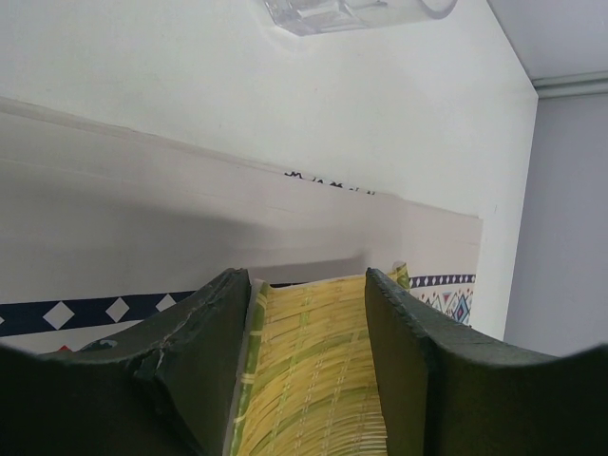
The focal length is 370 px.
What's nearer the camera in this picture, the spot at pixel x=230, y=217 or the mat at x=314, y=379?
the spot at pixel x=230, y=217
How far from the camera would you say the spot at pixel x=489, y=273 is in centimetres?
about 50.7 cm
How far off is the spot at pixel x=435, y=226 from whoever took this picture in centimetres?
about 34.2 cm
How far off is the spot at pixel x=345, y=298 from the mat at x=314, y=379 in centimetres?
about 4.9 cm
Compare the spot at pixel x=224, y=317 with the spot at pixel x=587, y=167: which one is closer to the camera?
the spot at pixel x=224, y=317
